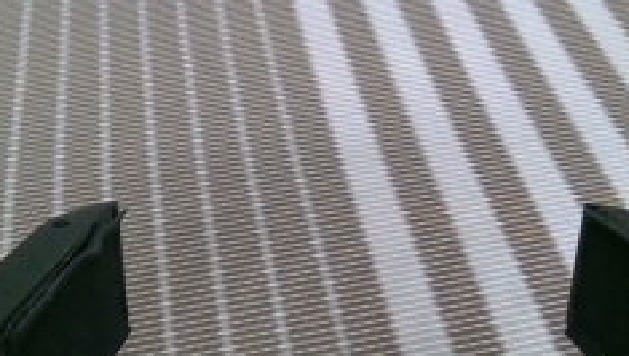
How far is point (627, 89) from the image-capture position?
6.95 inches

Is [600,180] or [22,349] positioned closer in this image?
[22,349]

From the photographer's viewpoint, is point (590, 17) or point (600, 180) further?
point (590, 17)

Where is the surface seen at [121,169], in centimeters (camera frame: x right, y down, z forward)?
(-5.2, -0.2, 15.7)

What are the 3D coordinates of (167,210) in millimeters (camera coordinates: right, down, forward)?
(-38, 8, 149)

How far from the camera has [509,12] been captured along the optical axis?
19.7cm

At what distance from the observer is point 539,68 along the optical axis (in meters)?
0.181

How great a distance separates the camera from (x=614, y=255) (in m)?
0.082

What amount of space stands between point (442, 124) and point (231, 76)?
0.212 feet

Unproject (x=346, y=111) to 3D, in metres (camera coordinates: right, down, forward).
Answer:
(0.009, -0.019, 0.170)

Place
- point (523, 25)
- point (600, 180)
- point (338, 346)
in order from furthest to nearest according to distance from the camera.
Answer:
point (523, 25), point (600, 180), point (338, 346)

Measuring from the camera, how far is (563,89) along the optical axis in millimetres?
176

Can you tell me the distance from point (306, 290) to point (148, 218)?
0.148 feet

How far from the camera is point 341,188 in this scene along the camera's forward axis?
154mm

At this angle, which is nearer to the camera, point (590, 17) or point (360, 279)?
point (360, 279)

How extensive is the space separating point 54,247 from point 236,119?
95mm

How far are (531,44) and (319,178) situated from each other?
8.5cm

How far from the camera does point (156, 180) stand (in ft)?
0.507

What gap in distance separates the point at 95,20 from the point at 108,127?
0.049m

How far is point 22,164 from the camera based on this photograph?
0.516 ft

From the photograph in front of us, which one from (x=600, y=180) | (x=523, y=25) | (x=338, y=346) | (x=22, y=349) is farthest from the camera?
(x=523, y=25)

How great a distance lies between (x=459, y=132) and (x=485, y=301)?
5.1 centimetres

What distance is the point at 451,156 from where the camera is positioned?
0.160m
